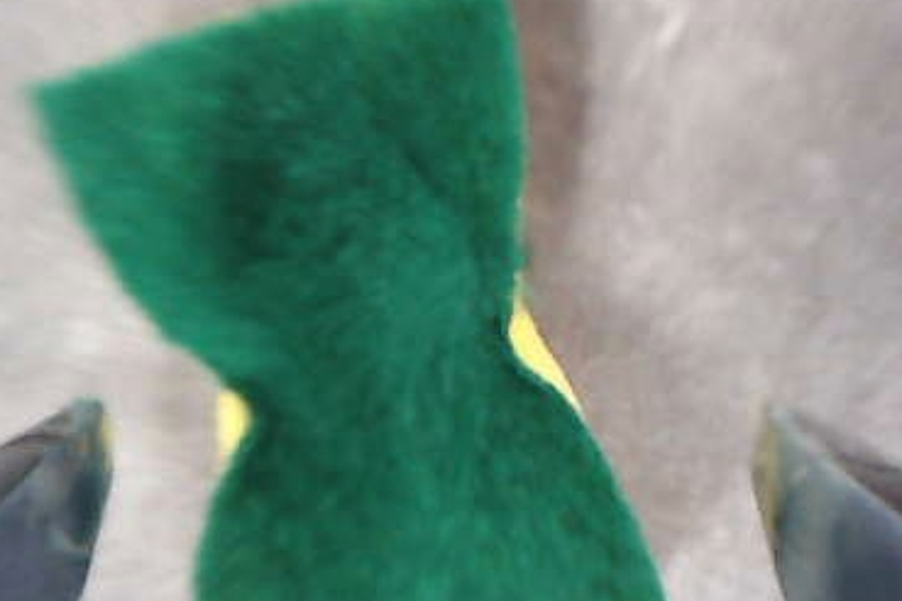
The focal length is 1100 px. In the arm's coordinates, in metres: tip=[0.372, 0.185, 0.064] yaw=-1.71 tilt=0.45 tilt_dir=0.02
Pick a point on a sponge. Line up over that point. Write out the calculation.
Sponge: pixel (370, 367)
Where the gripper would land: (442, 411)
Error right in the picture: about -0.010 m
Error up in the picture: about 0.007 m
Picture right, in the arm's axes = (cos(yaw), sin(yaw)) = (cos(-1.71), sin(-1.71)) = (-0.139, -0.990)
Picture up, in the arm's axes = (-sin(yaw), cos(yaw)) = (0.990, -0.139)
Move = error right * picture right + error up * picture up = -0.010 * (-0.139, -0.990) + 0.007 * (0.990, -0.139) = (0.008, 0.009) m
Goal = tip + move = (0.372, 0.185) + (0.008, 0.009) = (0.380, 0.194) m
Length of the move = sqrt(0.008^2 + 0.009^2) = 0.012 m
Lined up before moving (within 0.02 m)? 0.012 < 0.02, so yes
